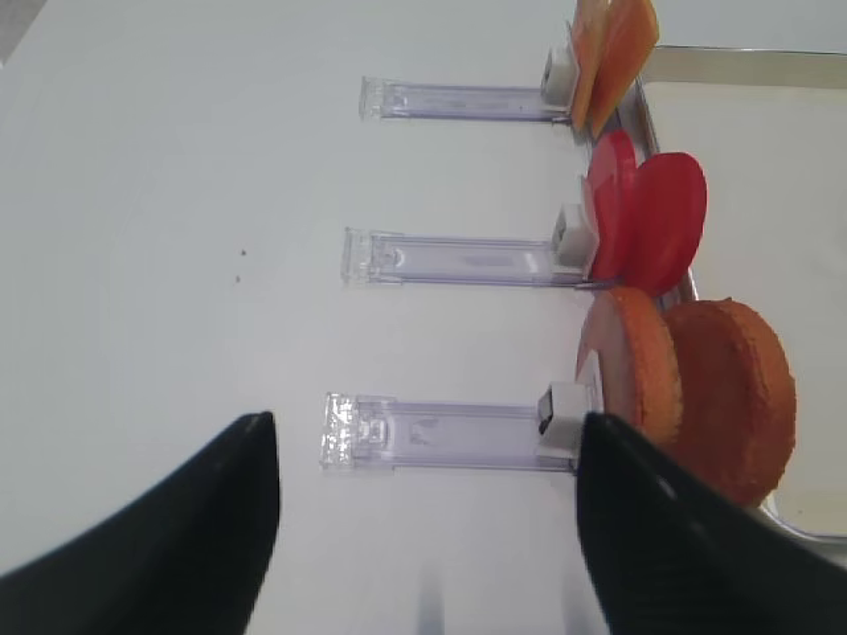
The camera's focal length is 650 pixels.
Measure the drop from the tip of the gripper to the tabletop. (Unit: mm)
Roughly 200 mm
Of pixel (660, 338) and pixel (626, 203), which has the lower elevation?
Pixel (626, 203)
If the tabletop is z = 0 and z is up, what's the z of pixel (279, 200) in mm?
Roughly 0 mm
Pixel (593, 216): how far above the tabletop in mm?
Roughly 43 mm
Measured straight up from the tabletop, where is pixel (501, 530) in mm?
Roughly 0 mm
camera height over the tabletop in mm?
Roughly 315 mm
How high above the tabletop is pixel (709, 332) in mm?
Roughly 83 mm
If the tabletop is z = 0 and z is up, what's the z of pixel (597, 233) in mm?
Roughly 43 mm
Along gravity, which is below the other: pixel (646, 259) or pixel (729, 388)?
Pixel (646, 259)
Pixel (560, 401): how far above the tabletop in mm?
Roughly 43 mm
